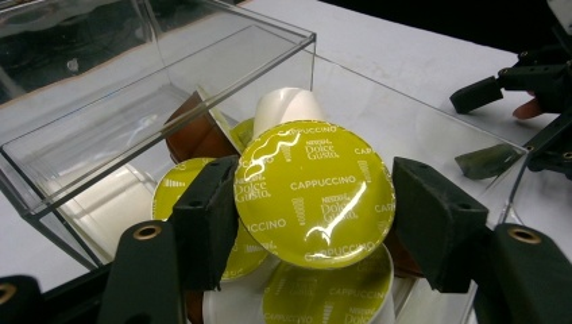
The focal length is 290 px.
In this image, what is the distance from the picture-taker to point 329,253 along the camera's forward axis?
8.5cm

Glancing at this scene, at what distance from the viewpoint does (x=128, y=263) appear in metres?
0.06

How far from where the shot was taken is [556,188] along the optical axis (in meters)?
0.30

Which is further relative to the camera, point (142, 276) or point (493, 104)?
point (493, 104)

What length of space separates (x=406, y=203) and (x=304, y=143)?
0.04 metres

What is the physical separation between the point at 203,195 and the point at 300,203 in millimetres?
30

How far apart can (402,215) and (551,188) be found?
0.32 meters

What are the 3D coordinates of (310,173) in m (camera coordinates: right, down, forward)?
(0.008, 0.004, 0.095)

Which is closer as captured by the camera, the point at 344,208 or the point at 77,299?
the point at 77,299

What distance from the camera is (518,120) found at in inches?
15.45

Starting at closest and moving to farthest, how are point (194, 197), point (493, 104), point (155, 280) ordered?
point (155, 280) < point (194, 197) < point (493, 104)

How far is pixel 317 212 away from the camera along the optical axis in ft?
0.29

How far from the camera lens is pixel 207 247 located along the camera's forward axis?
2.86 inches

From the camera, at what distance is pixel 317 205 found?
0.297 feet

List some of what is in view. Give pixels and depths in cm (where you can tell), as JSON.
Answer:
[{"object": "box", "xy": [161, 101]}, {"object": "yellow-green cappuccino capsule", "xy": [313, 193], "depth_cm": 9.2}]

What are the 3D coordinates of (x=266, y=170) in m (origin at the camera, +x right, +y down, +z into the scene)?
(-0.006, 0.003, 0.094)

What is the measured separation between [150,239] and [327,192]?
2.04 inches

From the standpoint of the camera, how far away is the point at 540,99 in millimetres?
339
